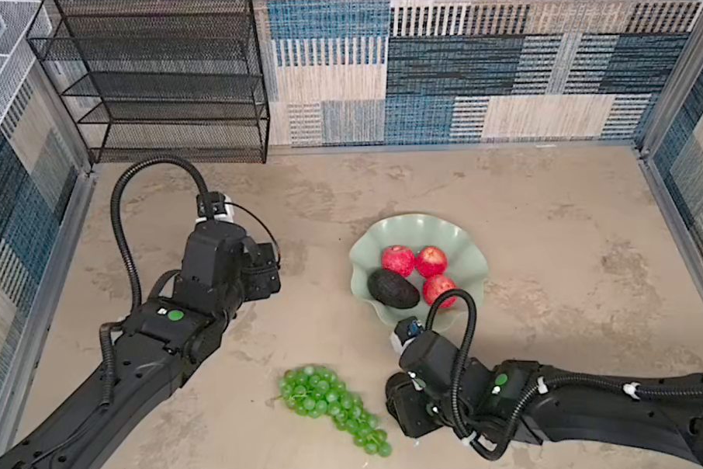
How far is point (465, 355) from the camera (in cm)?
67.5
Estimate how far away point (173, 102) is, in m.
1.17
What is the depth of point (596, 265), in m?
1.04
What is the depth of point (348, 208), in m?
1.15
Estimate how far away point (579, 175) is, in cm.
120.0
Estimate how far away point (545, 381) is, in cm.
60.3
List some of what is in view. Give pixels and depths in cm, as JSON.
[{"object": "black wire mesh shelf", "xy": [143, 74], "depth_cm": 112.1}]
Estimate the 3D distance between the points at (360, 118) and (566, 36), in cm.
42.1
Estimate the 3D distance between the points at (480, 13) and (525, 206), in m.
0.37
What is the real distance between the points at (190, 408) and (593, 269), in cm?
71.6
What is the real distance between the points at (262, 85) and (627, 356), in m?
0.78
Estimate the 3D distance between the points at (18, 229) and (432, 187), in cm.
76.5
